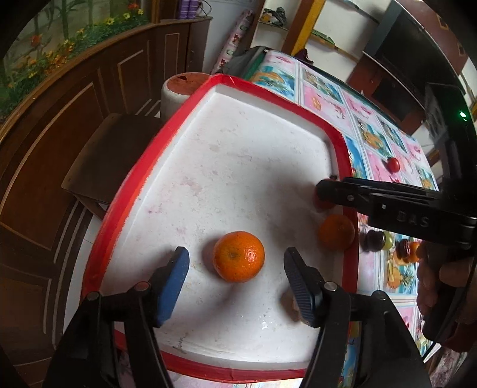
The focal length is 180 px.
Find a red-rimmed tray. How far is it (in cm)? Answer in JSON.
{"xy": [140, 185], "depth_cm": 12.8}
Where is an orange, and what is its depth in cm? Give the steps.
Location: (238, 257)
Edges: (212, 256), (265, 256)
Apparent size = 265 − 212 = 53 px
Actual size ≈ 3.4 cm
Depth = focal length × actual size ÷ apparent size = 180 × 3.4 ÷ 53 = 11.5 cm
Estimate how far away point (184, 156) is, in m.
0.167
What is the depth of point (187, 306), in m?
0.114
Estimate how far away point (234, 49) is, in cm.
106.8
